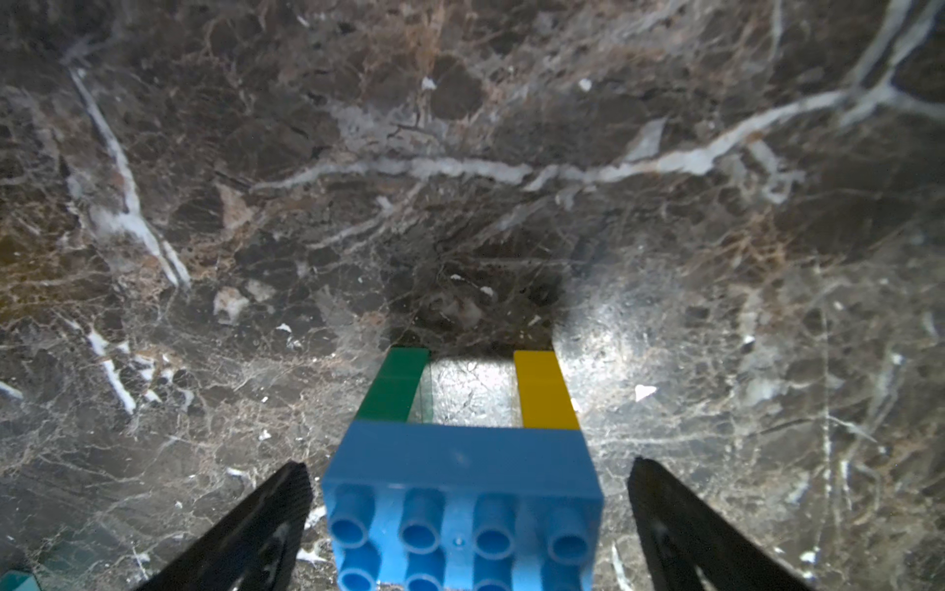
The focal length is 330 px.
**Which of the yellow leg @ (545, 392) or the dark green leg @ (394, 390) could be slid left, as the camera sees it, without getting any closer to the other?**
The dark green leg.

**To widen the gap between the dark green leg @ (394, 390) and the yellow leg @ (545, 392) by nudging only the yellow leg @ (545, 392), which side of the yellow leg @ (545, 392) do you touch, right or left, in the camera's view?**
Left.

